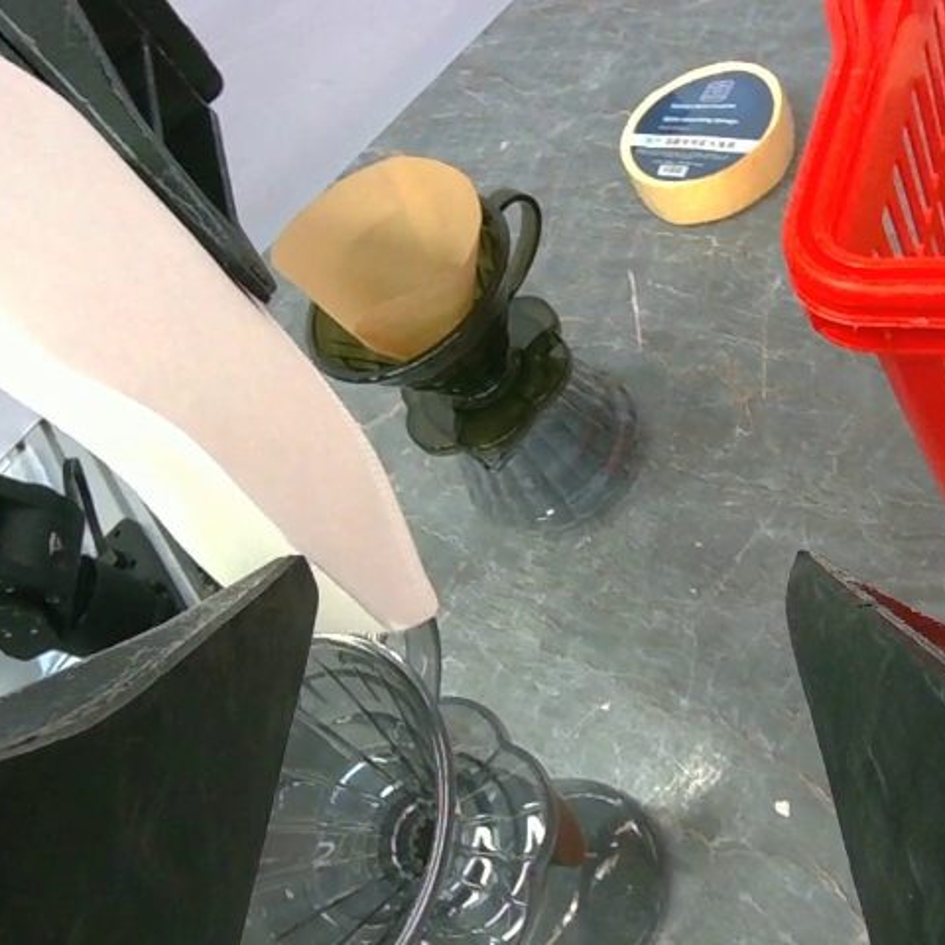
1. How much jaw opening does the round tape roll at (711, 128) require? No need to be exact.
10 cm
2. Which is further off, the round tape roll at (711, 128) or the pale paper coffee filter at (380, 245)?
the round tape roll
